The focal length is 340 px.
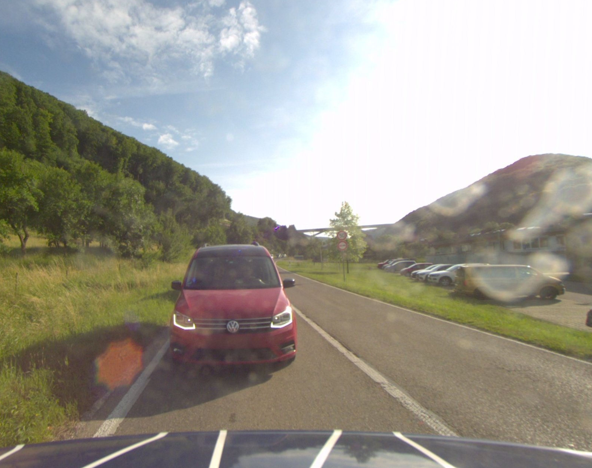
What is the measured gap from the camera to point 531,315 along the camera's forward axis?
17.3 meters

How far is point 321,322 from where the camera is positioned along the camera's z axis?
28.1 feet

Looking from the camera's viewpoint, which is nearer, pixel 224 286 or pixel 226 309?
pixel 226 309

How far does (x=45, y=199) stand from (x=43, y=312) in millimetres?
19566

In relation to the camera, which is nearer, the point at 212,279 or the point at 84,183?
the point at 212,279

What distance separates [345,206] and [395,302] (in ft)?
92.2

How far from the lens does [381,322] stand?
8.79 m

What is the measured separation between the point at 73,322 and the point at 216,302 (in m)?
5.14

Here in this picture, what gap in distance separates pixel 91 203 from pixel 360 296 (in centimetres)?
2125

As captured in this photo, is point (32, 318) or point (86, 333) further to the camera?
point (32, 318)

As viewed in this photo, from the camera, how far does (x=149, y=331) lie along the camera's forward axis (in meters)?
6.75

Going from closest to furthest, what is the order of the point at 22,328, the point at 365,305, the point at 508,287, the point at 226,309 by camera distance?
the point at 226,309
the point at 22,328
the point at 365,305
the point at 508,287

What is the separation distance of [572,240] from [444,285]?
1518cm

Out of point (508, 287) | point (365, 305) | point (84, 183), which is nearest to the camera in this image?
point (365, 305)

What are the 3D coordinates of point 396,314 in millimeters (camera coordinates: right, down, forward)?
(2673, 2272, 10143)

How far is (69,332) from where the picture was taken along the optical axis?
6422 millimetres

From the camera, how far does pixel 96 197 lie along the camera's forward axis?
1013 inches

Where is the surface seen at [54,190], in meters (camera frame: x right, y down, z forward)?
(-17.28, -3.26, 21.51)

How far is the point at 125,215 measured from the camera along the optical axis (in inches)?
849

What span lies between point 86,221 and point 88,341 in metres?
21.8

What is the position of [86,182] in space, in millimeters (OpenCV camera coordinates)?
(-17440, -4390, 25631)

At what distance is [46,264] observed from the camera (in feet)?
61.1

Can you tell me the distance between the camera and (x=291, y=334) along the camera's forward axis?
441 cm
